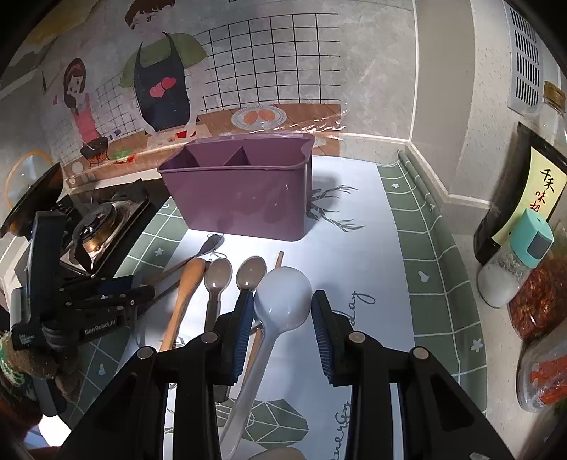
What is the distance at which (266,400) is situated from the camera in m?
0.146

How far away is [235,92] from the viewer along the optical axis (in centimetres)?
36.0

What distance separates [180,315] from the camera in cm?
20.7

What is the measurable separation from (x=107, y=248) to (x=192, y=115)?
1.103 feet

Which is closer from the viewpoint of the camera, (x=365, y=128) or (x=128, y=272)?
(x=128, y=272)

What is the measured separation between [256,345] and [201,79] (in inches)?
19.11

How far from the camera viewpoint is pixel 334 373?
65 mm

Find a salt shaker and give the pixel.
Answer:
(514, 269)

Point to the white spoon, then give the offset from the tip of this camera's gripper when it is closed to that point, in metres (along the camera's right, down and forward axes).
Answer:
[284,308], offset (0.000, 0.001, -0.011)

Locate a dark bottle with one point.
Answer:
[525, 191]

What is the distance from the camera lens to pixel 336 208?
308 millimetres

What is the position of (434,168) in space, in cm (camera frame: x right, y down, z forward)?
(23.8, -11.3, 26.8)

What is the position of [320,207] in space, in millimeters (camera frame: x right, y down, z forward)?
(55, -49, 313)

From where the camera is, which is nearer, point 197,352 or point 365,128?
point 197,352

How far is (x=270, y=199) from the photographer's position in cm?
22.8

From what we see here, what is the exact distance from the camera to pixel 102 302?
0.470 ft

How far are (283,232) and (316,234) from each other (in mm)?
45

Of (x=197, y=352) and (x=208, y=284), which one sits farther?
(x=208, y=284)

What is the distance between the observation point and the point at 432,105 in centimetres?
23.5

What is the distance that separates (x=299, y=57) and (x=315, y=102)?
0.323 feet
